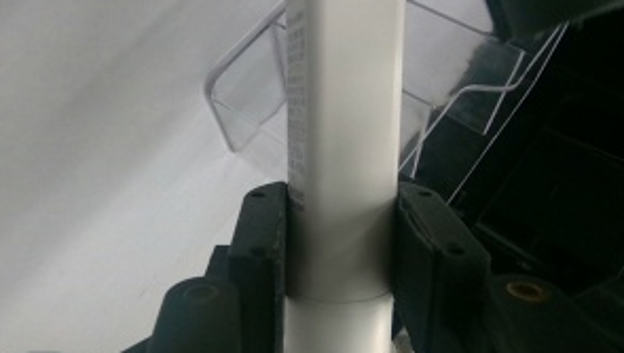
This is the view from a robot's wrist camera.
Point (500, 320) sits 0.064m from the camera.
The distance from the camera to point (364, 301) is 0.094m.
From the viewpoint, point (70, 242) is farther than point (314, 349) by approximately 0.073m.
